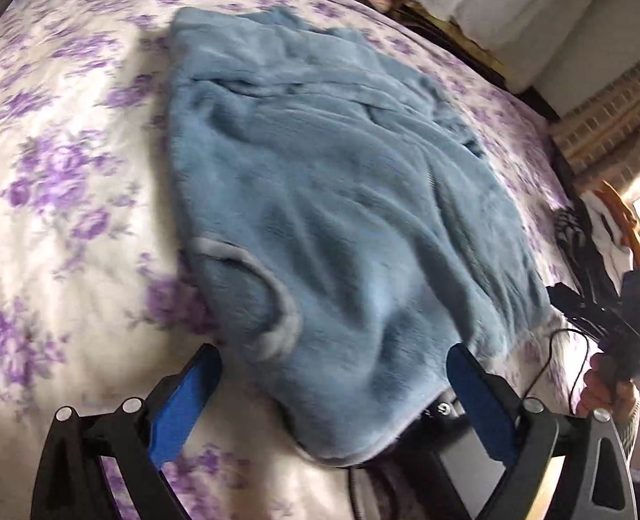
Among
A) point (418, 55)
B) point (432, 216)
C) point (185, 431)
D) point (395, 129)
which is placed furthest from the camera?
point (418, 55)

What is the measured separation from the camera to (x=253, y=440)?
0.095 m

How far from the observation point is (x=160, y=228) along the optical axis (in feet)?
0.393

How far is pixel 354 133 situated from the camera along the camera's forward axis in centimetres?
17.4

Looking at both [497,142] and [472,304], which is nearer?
[472,304]

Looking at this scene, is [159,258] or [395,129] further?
[395,129]

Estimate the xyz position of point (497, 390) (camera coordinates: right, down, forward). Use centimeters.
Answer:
(5.6, 4.1, 6.8)

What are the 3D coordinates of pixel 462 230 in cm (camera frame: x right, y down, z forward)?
(10.6, -2.3, 18.9)

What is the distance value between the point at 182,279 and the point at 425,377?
0.119 metres

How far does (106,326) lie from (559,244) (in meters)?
0.586

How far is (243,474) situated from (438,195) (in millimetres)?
211

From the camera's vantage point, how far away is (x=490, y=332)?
0.435ft

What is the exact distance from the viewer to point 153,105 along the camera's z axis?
0.146 m

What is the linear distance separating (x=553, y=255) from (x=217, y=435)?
47.1 centimetres

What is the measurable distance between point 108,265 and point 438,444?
0.603ft

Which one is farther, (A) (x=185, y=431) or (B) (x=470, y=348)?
(B) (x=470, y=348)

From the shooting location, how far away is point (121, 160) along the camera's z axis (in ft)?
0.409

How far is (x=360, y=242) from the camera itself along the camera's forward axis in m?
0.136

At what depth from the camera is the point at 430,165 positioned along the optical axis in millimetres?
204

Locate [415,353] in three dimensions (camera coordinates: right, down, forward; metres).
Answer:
(0.043, 0.043, 0.118)

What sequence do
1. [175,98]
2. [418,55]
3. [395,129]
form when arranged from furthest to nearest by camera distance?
[418,55] > [395,129] > [175,98]

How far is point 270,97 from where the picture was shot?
0.593 ft

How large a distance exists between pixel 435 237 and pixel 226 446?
154mm
